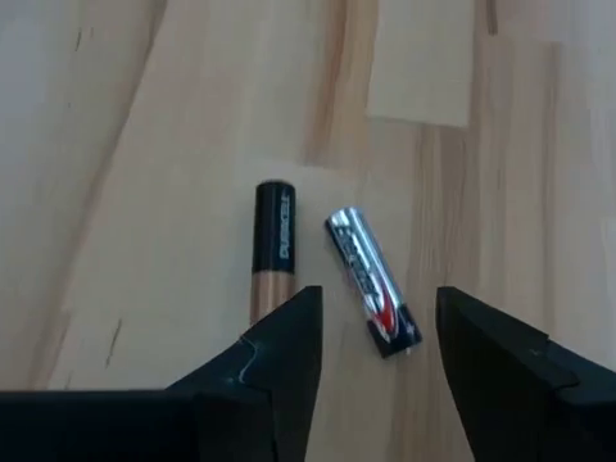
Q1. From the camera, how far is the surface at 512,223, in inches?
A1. 5.8 in

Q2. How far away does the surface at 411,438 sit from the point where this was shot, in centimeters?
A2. 12.5 cm

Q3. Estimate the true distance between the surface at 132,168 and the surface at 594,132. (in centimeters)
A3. 18.2 cm

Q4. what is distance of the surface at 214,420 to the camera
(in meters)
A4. 0.041 m

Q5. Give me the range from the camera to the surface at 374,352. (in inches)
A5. 5.3 in

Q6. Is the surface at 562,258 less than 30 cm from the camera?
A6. yes

